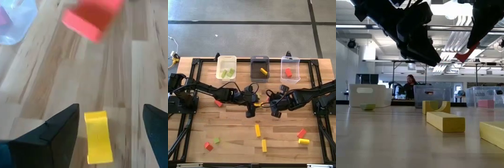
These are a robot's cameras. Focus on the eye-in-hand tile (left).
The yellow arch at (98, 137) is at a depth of 20 cm.
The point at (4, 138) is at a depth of 23 cm.
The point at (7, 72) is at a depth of 29 cm.
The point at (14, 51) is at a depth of 32 cm.
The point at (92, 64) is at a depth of 28 cm.
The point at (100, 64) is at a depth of 28 cm.
